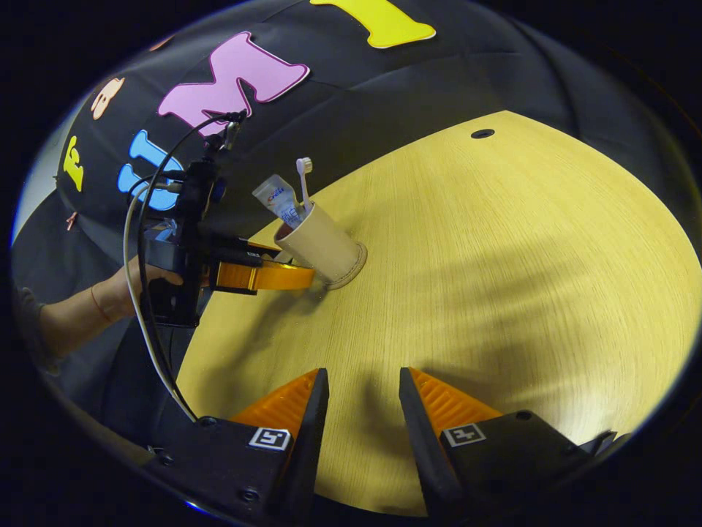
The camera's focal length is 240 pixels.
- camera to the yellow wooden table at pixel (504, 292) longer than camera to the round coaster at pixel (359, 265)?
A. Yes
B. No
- B
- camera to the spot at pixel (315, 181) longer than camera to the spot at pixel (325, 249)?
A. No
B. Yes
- B
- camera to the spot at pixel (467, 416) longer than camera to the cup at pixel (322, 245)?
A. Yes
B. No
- B
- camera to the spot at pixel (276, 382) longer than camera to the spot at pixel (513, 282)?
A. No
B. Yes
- B
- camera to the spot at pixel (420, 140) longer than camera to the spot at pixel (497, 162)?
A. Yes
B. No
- A
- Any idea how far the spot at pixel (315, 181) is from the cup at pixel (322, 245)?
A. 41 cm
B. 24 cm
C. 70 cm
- A
